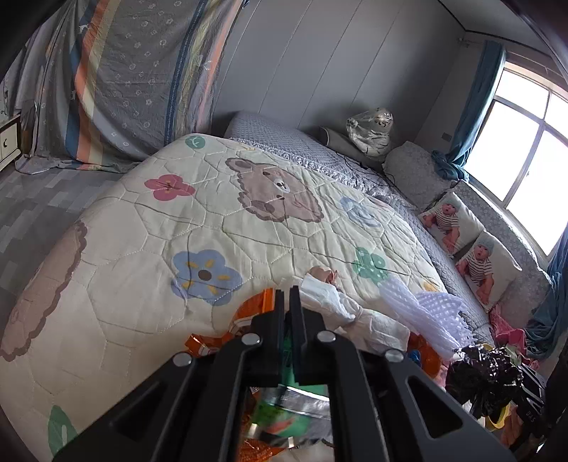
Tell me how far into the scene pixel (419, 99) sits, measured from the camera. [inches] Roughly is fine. About 67in
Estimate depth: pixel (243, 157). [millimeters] About 488mm
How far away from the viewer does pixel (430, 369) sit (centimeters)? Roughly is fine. About 18cm
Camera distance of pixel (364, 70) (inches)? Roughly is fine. About 59in
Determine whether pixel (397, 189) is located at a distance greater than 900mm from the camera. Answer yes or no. Yes
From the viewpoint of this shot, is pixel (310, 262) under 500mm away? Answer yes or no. Yes
